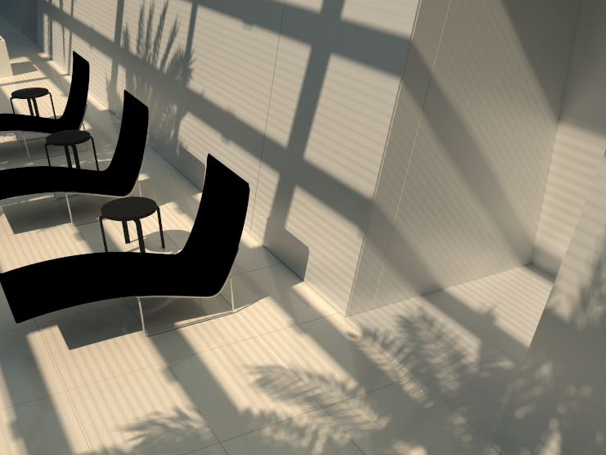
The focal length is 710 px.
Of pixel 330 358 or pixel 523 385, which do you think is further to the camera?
pixel 330 358

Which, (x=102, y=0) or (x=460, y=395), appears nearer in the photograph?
(x=460, y=395)

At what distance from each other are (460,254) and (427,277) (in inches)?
15.1

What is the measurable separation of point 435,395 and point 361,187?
1.86 m

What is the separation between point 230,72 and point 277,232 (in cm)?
203

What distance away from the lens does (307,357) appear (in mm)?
5727

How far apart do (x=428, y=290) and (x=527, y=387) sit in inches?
89.0

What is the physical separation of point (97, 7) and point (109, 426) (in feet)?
31.6

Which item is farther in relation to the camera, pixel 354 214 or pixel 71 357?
pixel 354 214

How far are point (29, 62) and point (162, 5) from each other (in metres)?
7.07

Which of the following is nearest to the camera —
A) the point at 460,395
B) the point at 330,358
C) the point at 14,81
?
the point at 460,395

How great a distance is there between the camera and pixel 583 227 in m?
4.18

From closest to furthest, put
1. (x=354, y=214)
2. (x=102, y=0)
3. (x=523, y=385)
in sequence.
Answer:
(x=523, y=385) < (x=354, y=214) < (x=102, y=0)

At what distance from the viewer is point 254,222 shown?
7838 mm

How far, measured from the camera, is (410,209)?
20.3 ft

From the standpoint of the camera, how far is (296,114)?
7.06 m

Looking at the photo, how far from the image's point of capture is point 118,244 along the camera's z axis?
7767mm

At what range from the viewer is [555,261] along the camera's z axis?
271 inches

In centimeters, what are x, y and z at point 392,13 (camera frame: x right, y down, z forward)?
(67, -155, 581)

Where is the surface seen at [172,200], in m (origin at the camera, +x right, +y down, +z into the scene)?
(-1.58, -0.32, 8.89)

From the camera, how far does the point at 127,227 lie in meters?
7.71

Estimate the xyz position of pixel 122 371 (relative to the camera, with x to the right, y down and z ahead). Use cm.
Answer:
(-144, 113, 557)

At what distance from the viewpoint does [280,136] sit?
24.1ft
